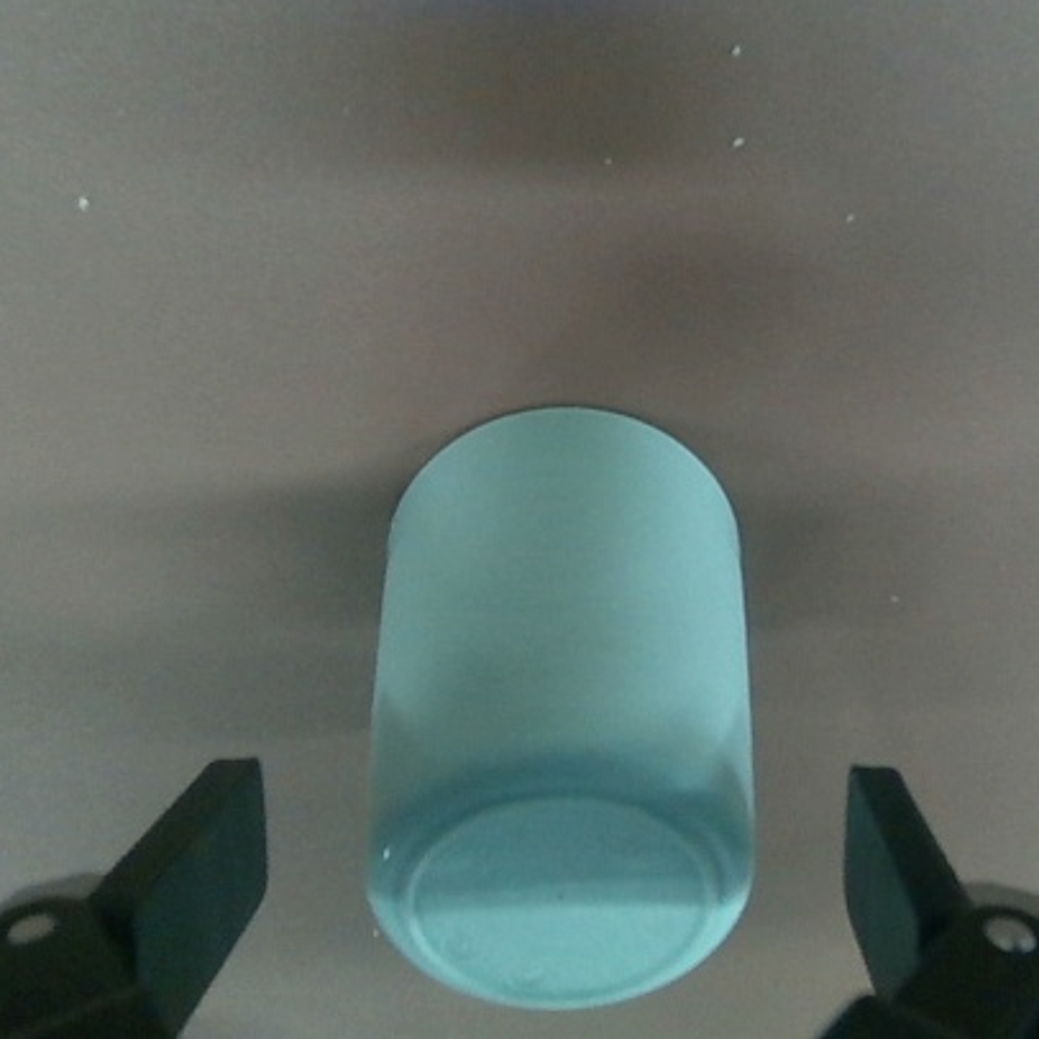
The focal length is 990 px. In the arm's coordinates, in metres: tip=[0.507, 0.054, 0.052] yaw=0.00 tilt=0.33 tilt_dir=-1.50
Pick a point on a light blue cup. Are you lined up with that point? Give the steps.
Light blue cup: at (564, 784)
Going straight down, the gripper lands at: (565, 789)
Gap right in the picture ≈ 0.001 m
Gap up in the picture ≈ 0.026 m
Picture right, in the arm's axes = (cos(yaw), sin(yaw)) = (cos(0.00), sin(0.00)) = (1.000, 0.000)
Picture up, in the arm's axes = (-sin(yaw), cos(yaw)) = (0.000, 1.000)
Move = gap right * picture right + gap up * picture up = 0.001 * (1.000, 0.000) + 0.026 * (0.000, 1.000) = (0.001, 0.026) m
New position = tip + move = (0.507, 0.054) + (0.001, 0.026) = (0.508, 0.080) m
Distance to move = sqrt(0.001^2 + 0.026^2) = 0.026 m
Lined up (within 0.02 m)? 0.026 >= 0.02, so no
